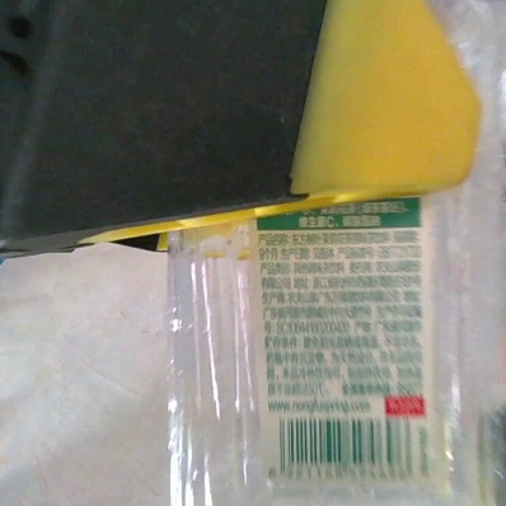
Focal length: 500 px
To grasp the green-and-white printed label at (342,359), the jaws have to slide right.
